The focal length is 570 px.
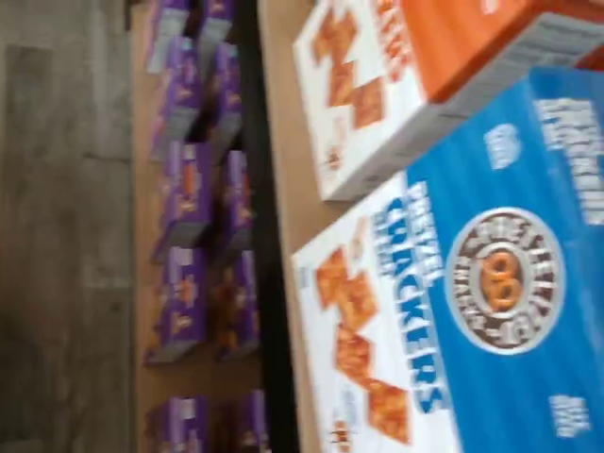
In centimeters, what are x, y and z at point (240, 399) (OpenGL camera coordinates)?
(-10.6, -24.7, -86.6)

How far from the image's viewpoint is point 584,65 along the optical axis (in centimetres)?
28.7

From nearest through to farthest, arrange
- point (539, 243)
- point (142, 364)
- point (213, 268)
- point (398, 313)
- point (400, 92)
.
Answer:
point (539, 243), point (398, 313), point (400, 92), point (142, 364), point (213, 268)

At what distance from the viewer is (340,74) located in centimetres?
39.5

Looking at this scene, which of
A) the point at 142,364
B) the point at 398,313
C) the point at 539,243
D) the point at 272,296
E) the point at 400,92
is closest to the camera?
the point at 539,243

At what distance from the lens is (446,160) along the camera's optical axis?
0.255 meters

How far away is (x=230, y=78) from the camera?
1.010 m

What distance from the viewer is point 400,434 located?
281mm

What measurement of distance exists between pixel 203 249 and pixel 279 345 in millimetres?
704

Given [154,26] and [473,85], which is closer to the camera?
[473,85]

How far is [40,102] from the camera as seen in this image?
1.131 m

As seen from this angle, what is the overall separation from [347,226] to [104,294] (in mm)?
827

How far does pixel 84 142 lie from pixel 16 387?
47.8 centimetres

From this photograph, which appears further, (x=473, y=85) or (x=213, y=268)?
(x=213, y=268)

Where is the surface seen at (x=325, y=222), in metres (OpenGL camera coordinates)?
(0.011, 0.011, -0.418)

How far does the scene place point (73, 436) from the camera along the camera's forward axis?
941 millimetres

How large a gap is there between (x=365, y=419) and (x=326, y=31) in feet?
0.887

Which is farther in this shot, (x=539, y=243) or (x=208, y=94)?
(x=208, y=94)

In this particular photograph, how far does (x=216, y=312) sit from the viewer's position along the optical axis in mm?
1008

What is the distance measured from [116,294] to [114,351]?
0.341 ft

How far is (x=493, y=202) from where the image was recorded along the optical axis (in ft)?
0.757

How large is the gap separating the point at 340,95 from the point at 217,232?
2.128ft

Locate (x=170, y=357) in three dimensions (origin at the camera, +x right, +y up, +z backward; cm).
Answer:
(-22.5, -19.3, -91.7)
